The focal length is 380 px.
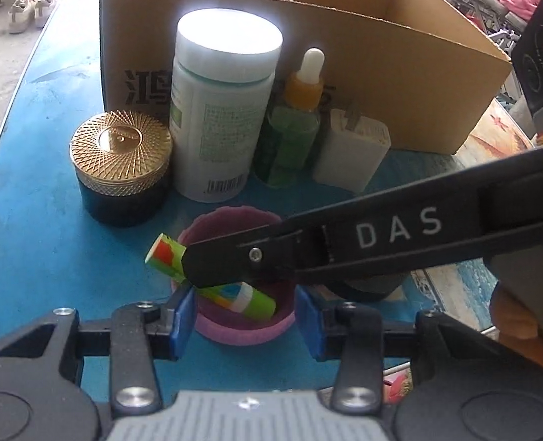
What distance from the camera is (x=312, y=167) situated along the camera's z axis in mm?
246

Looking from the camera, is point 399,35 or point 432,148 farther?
point 432,148

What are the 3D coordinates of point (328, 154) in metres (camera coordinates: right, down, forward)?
(0.036, -0.041, 0.229)

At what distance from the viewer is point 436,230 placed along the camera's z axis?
0.074 metres

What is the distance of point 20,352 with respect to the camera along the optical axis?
71 millimetres

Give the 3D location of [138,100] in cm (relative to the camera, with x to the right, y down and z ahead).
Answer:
(-8.1, -7.3, 21.0)

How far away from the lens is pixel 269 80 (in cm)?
16.7

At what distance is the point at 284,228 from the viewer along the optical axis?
9.9 centimetres

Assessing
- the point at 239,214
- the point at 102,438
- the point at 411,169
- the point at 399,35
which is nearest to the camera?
the point at 102,438

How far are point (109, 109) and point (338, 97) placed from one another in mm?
148

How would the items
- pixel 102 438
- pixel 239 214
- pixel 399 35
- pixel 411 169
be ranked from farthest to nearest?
pixel 411 169, pixel 399 35, pixel 239 214, pixel 102 438

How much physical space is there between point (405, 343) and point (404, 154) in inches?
9.03

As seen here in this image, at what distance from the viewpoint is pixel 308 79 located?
0.182 meters

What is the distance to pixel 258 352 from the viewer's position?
17.4cm

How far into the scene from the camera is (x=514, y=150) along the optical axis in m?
0.361

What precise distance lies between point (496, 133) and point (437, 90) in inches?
7.55

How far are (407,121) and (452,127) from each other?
5.0cm

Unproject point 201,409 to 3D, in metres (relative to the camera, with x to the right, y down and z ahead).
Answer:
(-0.012, 0.033, 0.058)

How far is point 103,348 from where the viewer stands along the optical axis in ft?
0.297

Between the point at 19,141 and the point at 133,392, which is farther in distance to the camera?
the point at 19,141

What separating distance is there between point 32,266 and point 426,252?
184 mm

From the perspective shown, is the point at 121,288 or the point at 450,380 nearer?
the point at 450,380

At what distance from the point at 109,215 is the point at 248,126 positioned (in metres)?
0.088
